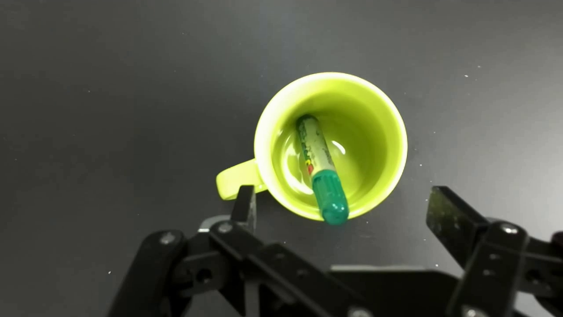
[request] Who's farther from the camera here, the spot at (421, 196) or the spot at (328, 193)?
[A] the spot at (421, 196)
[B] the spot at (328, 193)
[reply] [A]
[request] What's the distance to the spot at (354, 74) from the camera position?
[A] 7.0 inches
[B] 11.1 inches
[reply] [B]
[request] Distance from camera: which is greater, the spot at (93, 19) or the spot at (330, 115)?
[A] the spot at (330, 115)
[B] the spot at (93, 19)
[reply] [B]
